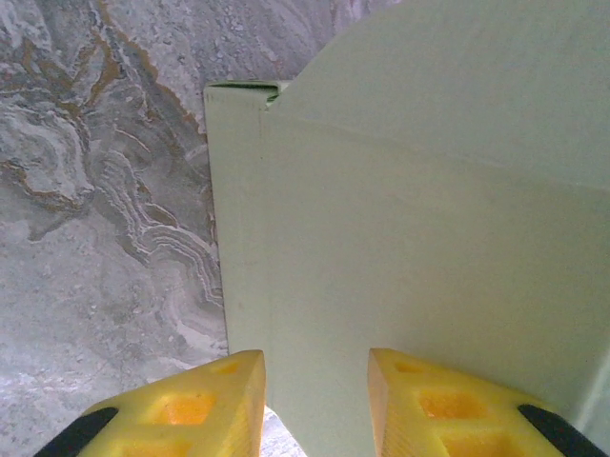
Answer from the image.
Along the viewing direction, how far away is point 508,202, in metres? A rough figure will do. The camera is 0.06 metres from point 508,202.
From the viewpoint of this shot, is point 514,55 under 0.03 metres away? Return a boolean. False
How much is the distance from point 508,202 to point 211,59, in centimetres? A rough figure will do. It comes to 12 centimetres.
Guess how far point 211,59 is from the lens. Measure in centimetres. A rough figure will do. The camera is 14 centimetres from point 211,59.
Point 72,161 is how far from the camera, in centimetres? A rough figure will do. It's roughly 12 centimetres from the lens.
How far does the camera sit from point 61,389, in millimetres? About 132 millimetres.
